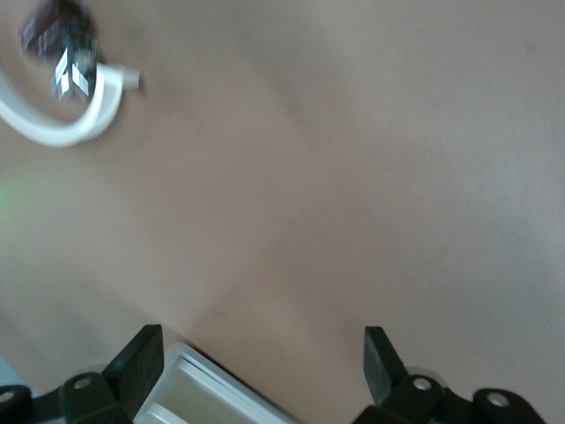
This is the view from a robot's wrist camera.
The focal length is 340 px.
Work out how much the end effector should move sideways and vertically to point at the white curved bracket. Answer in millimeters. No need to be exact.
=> 222 to the left, 129 up
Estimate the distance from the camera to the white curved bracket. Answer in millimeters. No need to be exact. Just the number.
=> 340
